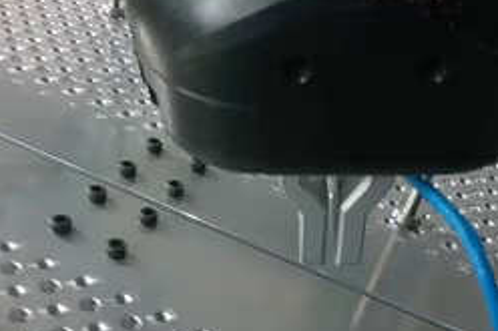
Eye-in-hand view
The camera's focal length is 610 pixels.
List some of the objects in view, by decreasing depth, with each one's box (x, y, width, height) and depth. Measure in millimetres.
- metal post: [398, 189, 24, 42]; 373 mm
- black bolt: [118, 160, 19, 21]; 344 mm
- black bolt: [167, 181, 18, 18]; 340 mm
- black bolt: [88, 185, 18, 20]; 321 mm
- black bolt: [139, 207, 20, 22]; 316 mm
- black bolt: [50, 215, 22, 22]; 297 mm
- black bolt: [106, 239, 21, 22]; 296 mm

